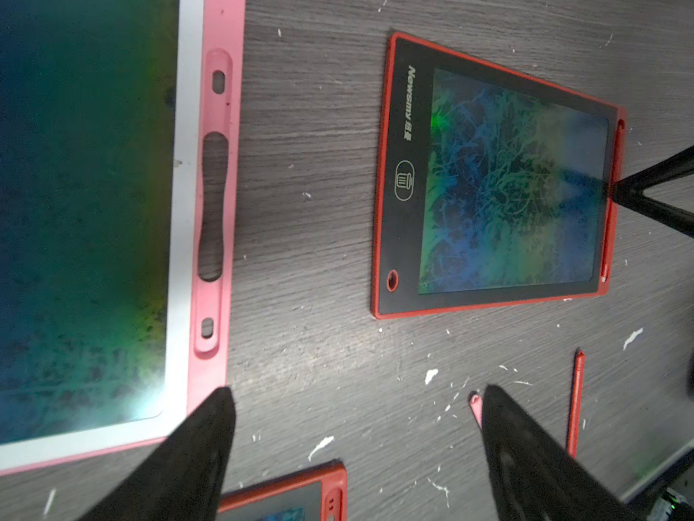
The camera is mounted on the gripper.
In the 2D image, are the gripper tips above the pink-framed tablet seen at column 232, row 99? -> no
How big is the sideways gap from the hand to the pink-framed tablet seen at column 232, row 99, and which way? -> left: 0.049 m
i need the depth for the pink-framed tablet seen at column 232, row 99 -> 0.135 m
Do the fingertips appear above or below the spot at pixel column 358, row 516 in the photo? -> above
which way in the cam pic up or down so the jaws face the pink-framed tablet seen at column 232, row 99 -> up
